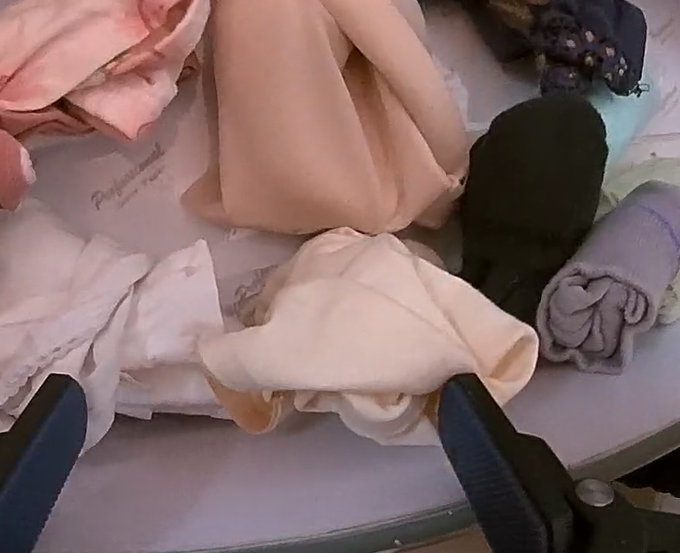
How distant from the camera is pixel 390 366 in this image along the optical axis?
0.108m

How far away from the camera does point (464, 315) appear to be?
119 mm

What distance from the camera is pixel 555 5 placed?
0.581ft

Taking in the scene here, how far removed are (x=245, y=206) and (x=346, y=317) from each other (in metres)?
0.074

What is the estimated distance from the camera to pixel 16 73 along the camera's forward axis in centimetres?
12.7

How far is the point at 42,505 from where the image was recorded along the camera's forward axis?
0.078 meters

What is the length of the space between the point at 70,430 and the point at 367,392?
2.33 inches

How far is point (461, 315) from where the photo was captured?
0.120m

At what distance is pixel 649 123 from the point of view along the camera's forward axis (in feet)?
0.718

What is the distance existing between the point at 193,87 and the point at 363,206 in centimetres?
7.3

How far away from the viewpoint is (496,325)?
118 millimetres

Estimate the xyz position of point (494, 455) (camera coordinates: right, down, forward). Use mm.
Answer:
(27, 30, 87)

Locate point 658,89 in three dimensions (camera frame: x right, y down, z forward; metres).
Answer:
(0.156, -0.083, 0.219)

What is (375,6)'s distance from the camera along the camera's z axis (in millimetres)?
149

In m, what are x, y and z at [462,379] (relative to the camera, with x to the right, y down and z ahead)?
(0.024, 0.020, 0.105)
